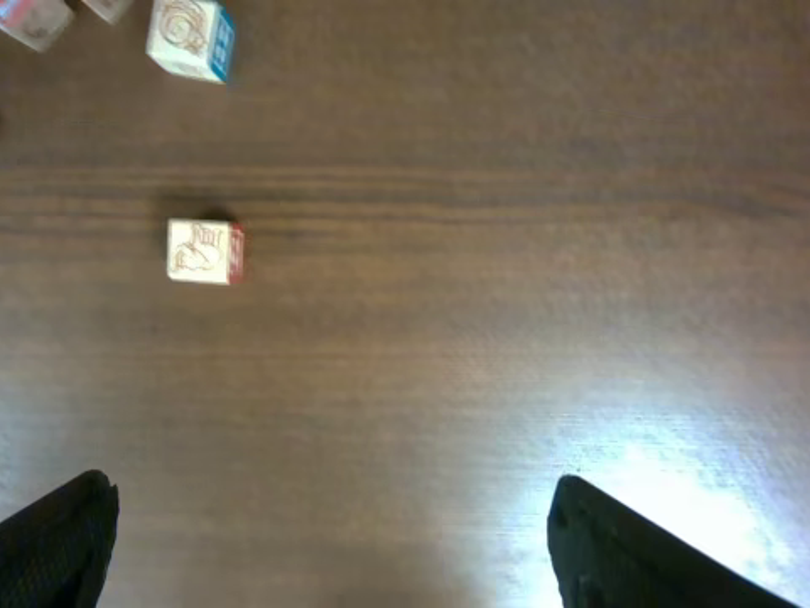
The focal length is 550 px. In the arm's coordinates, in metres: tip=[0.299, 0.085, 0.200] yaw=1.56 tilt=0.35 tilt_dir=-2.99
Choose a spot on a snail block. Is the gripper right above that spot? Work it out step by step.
Snail block: at (193, 34)
Spot straight below the gripper: (354, 334)
Error right in the picture ≈ -0.078 m
Error up in the picture ≈ 0.149 m
Picture right, in the arm's axes = (cos(yaw), sin(yaw)) = (cos(1.56), sin(1.56)) = (0.011, 1.000)
Picture up, in the arm's axes = (-sin(yaw), cos(yaw)) = (-1.000, 0.011)
Move = error right * picture right + error up * picture up = -0.078 * (0.011, 1.000) + 0.149 * (-1.000, 0.011) = (-0.150, -0.076) m
New position = tip + move = (0.299, 0.085) + (-0.150, -0.076) = (0.149, 0.009) m
Distance to move = sqrt((-0.150)^2 + (-0.076)^2) = 0.168 m
Lined up (within 0.02 m)? 0.168 >= 0.02, so no
